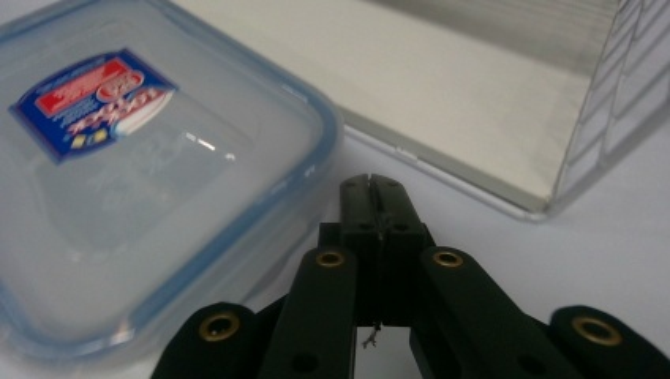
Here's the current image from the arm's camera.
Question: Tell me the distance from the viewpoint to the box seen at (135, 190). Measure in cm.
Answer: The estimated depth of the box seen at (135, 190) from the camera is 12.8cm.

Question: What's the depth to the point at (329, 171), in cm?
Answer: From the viewpoint of this photo, the point at (329, 171) is 13.9cm away.

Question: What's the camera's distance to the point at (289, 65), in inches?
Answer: From the lens, the point at (289, 65) is about 6.4in away.

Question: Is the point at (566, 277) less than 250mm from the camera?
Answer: Yep

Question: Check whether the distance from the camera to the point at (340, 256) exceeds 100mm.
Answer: Nope

